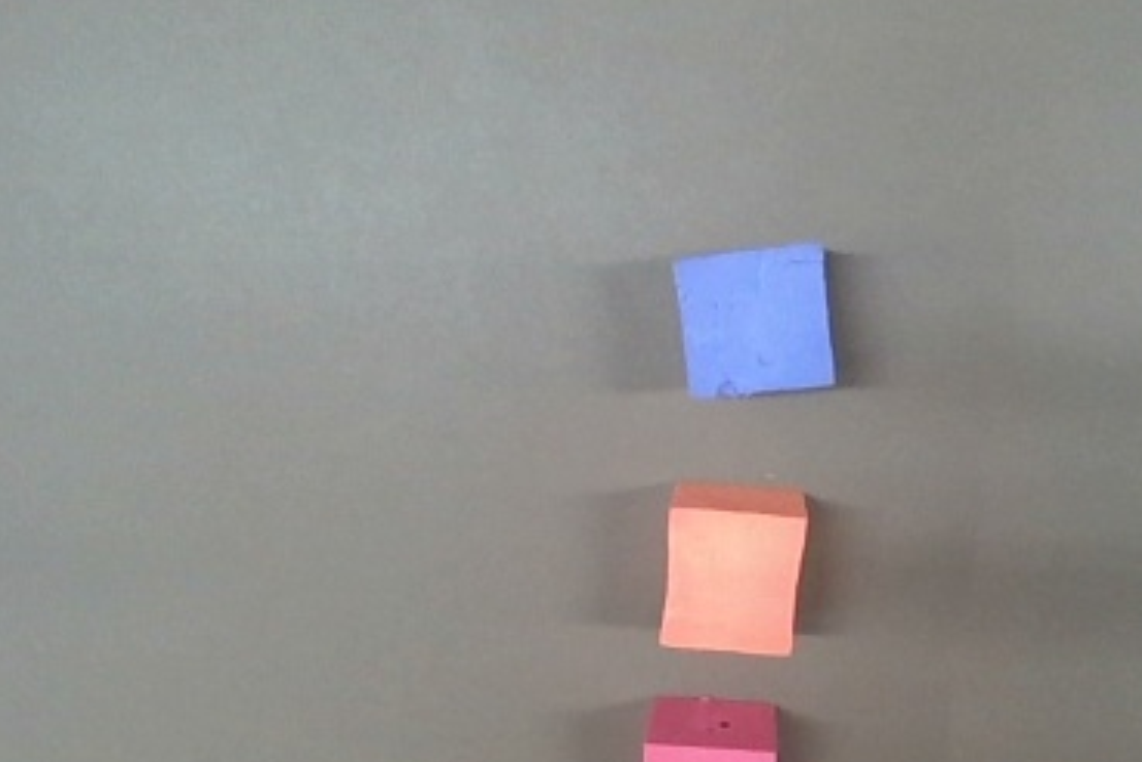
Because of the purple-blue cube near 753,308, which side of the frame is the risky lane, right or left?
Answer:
right
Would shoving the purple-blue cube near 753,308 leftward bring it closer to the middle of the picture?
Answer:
yes
